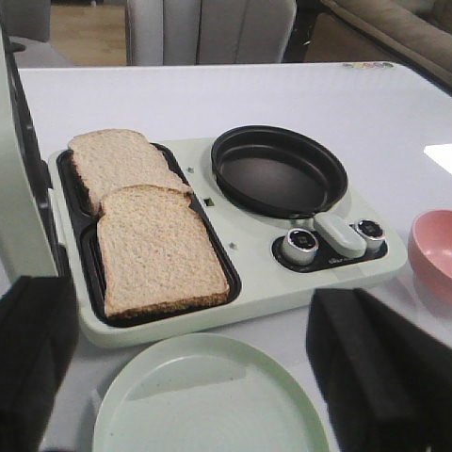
The bread at <159, 258> is approximately 4.0 in in width.
Measured point to point, the bread at <159, 258> and the pink bowl at <448, 239> are 14.7 in apart.
